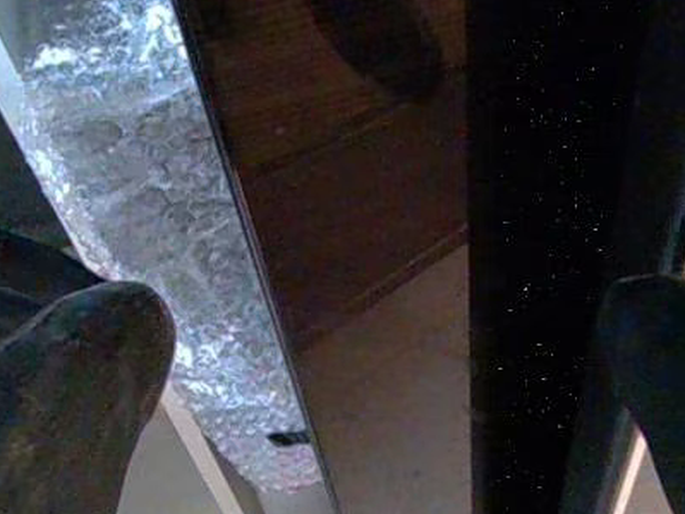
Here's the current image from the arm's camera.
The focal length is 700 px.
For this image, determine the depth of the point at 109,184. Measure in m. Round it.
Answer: Depth: 0.27 meters.
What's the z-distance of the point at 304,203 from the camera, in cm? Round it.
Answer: I'd estimate 11 centimeters.
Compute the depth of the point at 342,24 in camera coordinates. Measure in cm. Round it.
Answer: I'd estimate 9 centimeters.
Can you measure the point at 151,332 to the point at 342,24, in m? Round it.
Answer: ~0.05 meters
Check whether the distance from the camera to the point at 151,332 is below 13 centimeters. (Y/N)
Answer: Y.
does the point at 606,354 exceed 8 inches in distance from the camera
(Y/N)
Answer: N.
